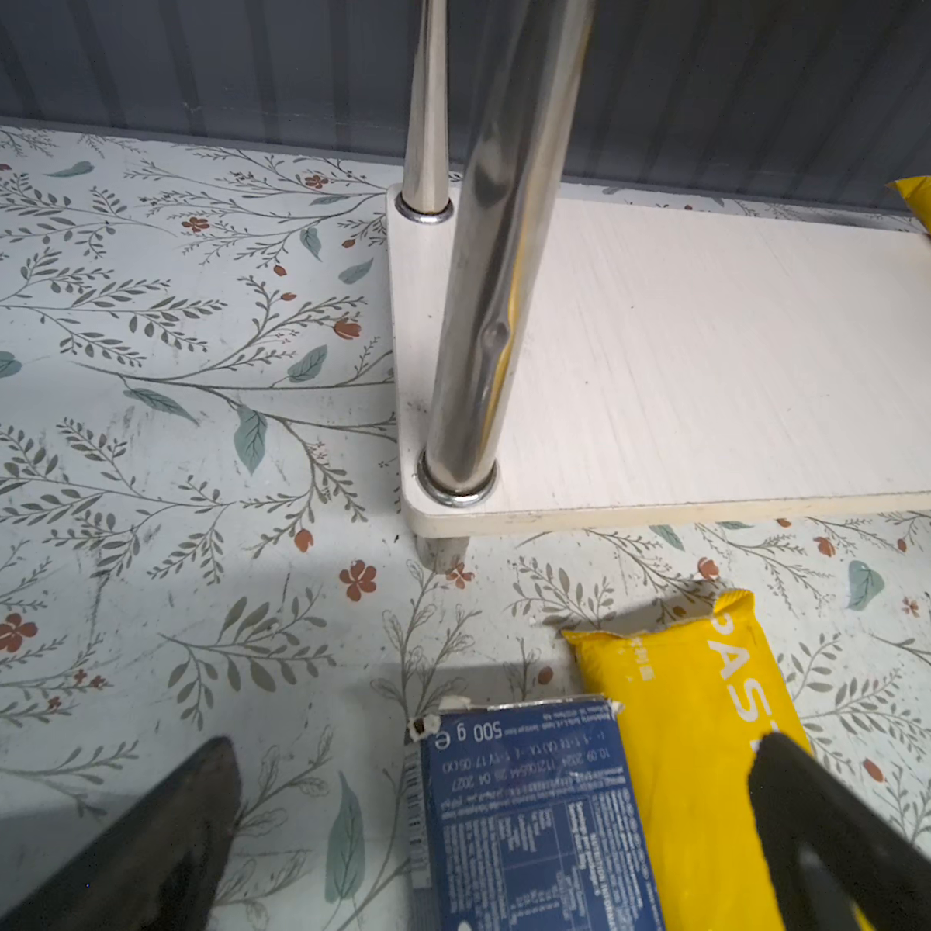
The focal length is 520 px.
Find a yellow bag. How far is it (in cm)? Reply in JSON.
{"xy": [693, 676], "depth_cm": 20.5}
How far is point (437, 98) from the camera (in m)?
0.237
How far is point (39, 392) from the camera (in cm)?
25.2
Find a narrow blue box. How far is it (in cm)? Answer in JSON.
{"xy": [527, 835], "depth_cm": 16.4}
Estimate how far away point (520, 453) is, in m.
0.204
